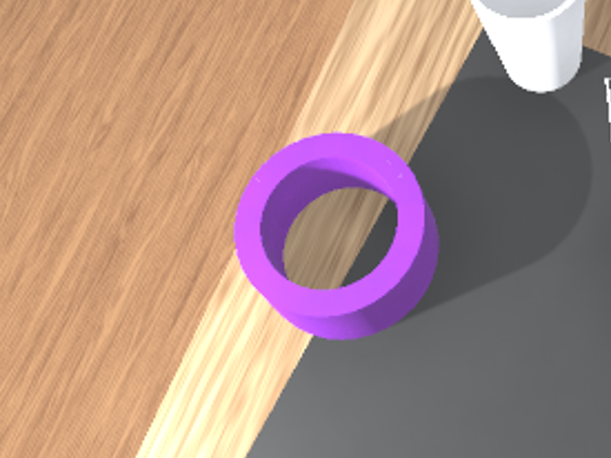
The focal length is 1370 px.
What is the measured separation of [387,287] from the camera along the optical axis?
0.73m

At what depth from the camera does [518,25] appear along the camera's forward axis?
0.70m

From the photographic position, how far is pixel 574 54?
0.76m

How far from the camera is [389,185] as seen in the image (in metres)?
0.74
